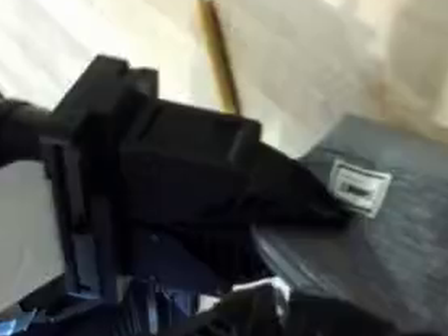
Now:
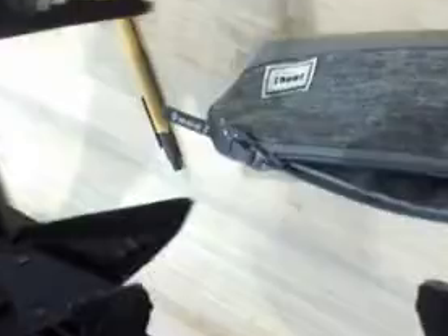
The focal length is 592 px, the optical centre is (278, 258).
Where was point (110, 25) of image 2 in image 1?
[202, 36]
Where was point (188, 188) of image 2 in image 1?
hidden
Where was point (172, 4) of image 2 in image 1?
[262, 32]
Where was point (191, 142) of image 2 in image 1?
hidden
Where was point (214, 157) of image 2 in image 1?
hidden
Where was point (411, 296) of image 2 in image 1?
out of view
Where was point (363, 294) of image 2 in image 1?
out of view
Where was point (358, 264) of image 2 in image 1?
out of view
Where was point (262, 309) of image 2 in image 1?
out of view
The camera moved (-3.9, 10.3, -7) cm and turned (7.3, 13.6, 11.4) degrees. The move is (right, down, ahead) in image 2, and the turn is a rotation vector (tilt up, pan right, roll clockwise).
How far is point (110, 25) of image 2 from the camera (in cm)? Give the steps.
Match in image 1: (202, 36)
Lens distortion: small
Corrected for the turn = (202, 36) rotated by (-7.3, -13.6, -11.4) degrees = (21, 140)
Shift in y = 140 - 25 = 115 px
Pixels from centre = 140 - 258 = -118 px
Depth = (focal length · move down - pixels from centre · move ahead) / shift = (592 · 10.3 - (-118) · (-7)) / 115 = (6097.6 - 826) / 115 = 5271.6 / 115 = 45.8 cm
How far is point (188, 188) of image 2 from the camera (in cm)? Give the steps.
Match in image 1: hidden, so can't triangulate
Estimated depth ≈ 49.9 cm
